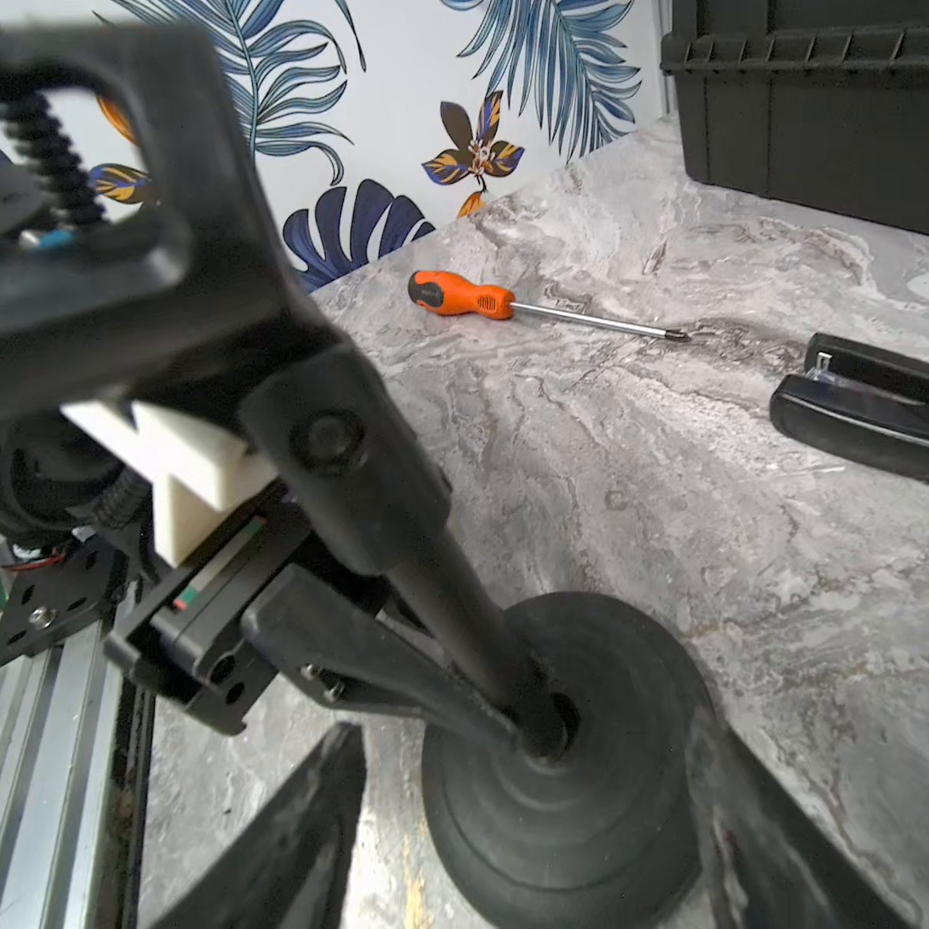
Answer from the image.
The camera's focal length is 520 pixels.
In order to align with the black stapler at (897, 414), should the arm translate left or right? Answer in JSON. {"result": "right"}
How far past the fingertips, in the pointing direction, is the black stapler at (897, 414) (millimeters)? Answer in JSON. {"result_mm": 148}
